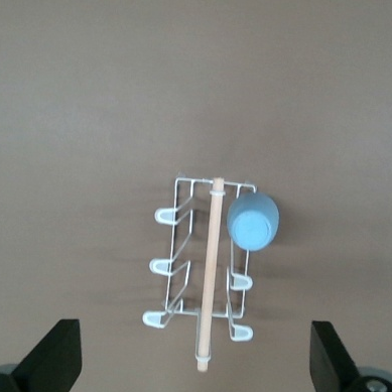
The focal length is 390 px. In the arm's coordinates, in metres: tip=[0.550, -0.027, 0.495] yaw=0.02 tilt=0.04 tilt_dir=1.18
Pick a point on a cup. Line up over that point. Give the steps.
Cup: pixel (253, 221)
Going straight down, the gripper lands at: (208, 233)
Offset right in the image ~ 0.058 m
Offset up in the image ~ 0.012 m
Image right, in the arm's axes = (cos(yaw), sin(yaw)) = (cos(0.02), sin(0.02)) = (1.000, 0.020)
Image up, in the arm's axes = (-sin(yaw), cos(yaw)) = (-0.020, 1.000)
Move = offset right * image right + offset up * image up = 0.058 * (1.000, 0.020) + 0.012 * (-0.020, 1.000) = (0.058, 0.013) m
New position = tip + move = (0.550, -0.027) + (0.058, 0.013) = (0.608, -0.014) m
Distance to move = sqrt(0.058**2 + 0.013**2) = 0.059 m
Lined up to begin with (within 0.02 m)? 0.059 >= 0.02, so no
